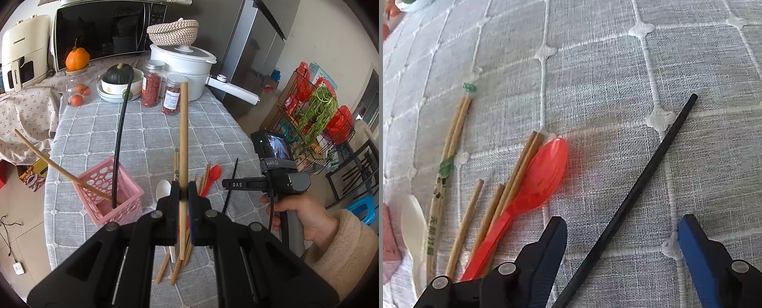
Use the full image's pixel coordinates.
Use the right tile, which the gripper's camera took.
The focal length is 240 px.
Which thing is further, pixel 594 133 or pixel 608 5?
pixel 608 5

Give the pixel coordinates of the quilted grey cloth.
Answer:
(702, 39)

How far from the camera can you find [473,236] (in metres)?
0.15

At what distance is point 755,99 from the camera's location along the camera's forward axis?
0.364 feet

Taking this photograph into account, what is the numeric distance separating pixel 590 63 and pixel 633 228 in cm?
10.8

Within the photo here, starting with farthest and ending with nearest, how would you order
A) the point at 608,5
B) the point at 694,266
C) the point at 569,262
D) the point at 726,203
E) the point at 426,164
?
the point at 426,164 → the point at 608,5 → the point at 569,262 → the point at 726,203 → the point at 694,266

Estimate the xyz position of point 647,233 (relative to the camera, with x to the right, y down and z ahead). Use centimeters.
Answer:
(3.8, 4.2, 11.7)

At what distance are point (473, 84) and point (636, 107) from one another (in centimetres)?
13.8

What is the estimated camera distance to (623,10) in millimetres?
158

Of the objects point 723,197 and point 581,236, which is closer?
point 723,197

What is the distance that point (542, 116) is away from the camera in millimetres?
157

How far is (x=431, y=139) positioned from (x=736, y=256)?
242 millimetres

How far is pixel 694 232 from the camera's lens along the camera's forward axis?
0.295 feet

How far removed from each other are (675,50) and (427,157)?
215 mm

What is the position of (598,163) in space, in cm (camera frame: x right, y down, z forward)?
(1.4, 0.5, 13.6)

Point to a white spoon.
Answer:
[415, 217]

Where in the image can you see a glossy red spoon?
[544, 178]

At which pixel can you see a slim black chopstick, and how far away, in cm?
(646,174), 12.2 cm

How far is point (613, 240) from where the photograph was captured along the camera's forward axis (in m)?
0.12

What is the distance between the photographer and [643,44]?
14.5 cm

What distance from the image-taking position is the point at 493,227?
0.14 meters
